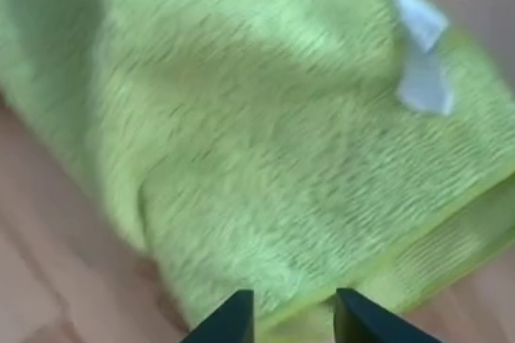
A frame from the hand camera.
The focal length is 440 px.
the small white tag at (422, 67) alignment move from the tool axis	right by 51 mm / up by 56 mm
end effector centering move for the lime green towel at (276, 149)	left by 2 mm / up by 26 mm
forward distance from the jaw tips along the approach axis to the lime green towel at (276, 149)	74 mm
